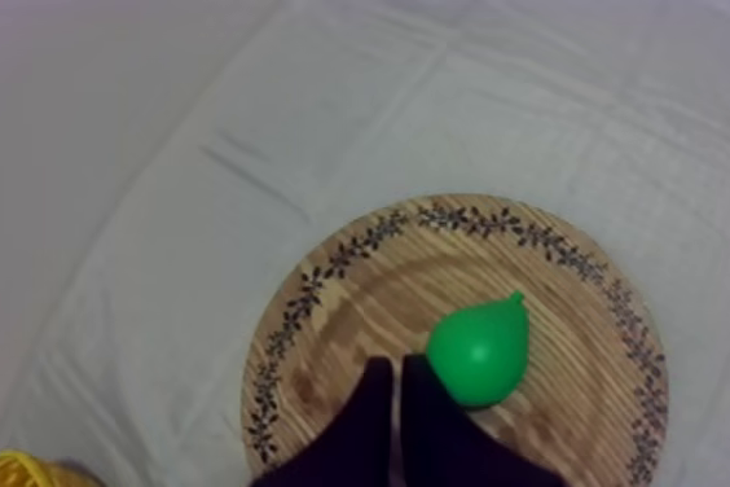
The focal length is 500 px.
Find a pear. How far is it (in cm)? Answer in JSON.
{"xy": [479, 354], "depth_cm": 32.6}
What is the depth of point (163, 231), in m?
0.495
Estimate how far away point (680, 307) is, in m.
0.347
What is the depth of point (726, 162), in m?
0.372
